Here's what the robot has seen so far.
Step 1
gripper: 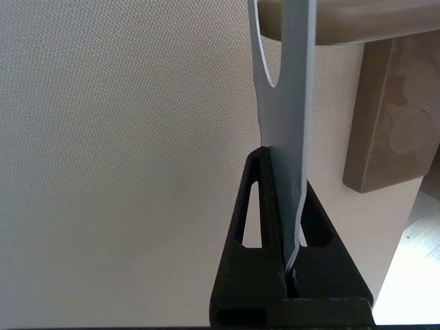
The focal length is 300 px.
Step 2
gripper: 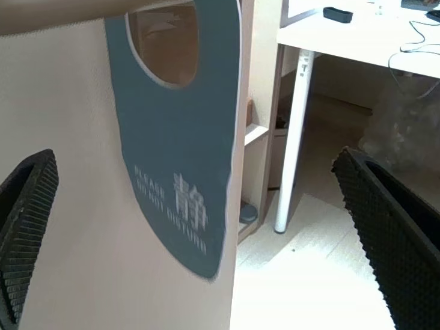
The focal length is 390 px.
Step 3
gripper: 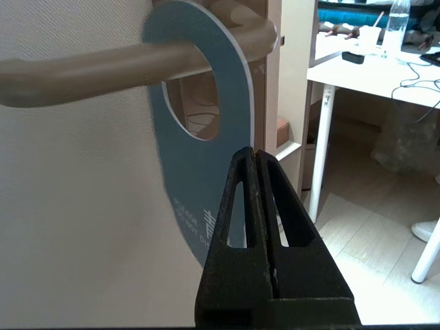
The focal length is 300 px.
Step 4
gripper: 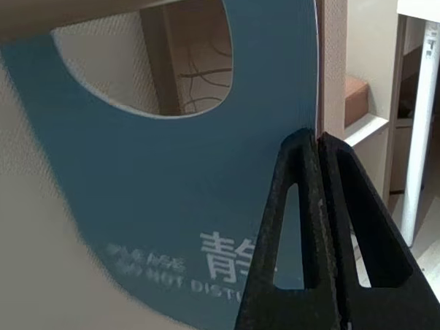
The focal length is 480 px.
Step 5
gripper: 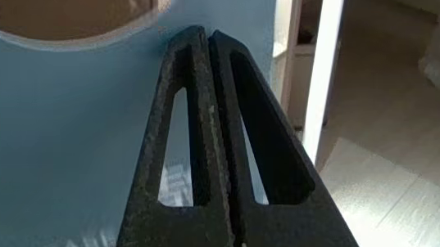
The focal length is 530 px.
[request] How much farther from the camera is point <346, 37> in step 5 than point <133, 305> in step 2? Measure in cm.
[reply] 162.6
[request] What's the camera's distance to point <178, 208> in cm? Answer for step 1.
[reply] 21.0
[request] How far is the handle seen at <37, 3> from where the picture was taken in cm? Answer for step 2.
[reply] 12.5
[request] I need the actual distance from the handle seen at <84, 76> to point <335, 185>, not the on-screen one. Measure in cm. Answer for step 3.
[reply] 166.0
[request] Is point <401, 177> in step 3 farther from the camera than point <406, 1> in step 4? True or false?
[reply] True
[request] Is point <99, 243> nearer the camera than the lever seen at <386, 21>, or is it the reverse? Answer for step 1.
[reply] lever seen at <386, 21>
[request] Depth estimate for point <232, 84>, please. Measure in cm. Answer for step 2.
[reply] 14.5
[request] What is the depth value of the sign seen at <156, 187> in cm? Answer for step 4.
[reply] 17.3
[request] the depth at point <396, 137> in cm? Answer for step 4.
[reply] 142.9
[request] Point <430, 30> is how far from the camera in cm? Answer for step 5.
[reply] 202.9
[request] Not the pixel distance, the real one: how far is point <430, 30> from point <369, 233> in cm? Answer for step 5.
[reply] 100.9
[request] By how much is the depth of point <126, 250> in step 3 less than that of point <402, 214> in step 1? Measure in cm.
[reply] 4.6
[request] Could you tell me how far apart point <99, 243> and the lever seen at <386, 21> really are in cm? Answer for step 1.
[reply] 20.3
